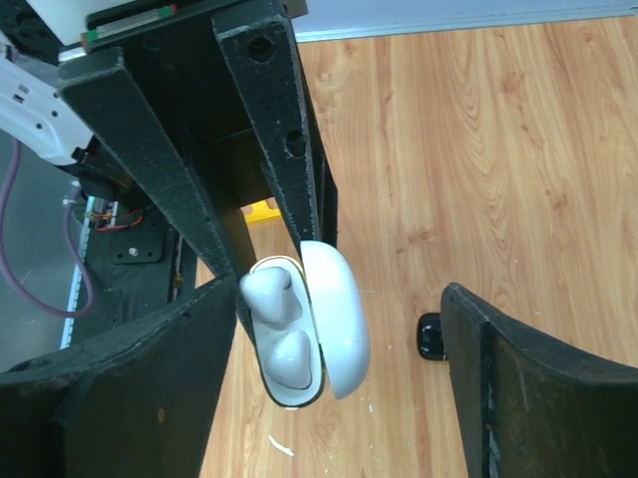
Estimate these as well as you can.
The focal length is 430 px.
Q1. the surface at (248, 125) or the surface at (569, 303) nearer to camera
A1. the surface at (248, 125)

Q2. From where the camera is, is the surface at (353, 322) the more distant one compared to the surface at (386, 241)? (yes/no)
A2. no

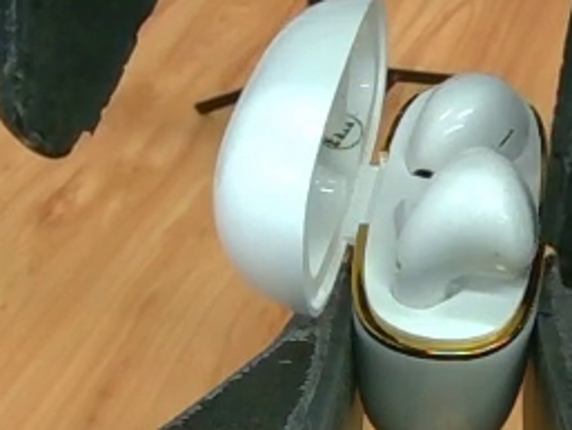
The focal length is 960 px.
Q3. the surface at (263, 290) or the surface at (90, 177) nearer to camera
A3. the surface at (263, 290)

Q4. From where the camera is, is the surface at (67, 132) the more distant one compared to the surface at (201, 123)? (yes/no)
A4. no

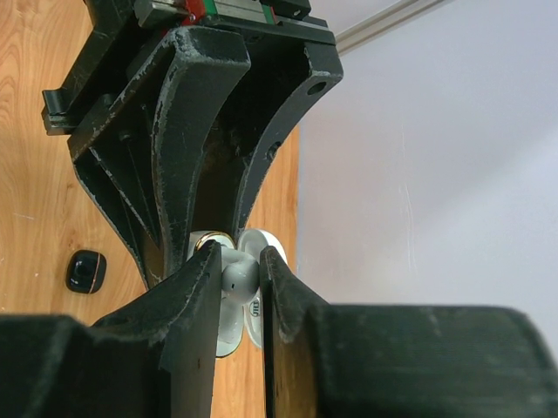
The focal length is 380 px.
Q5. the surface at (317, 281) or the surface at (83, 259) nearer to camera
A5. the surface at (83, 259)

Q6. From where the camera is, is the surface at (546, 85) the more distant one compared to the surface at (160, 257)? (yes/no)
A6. yes

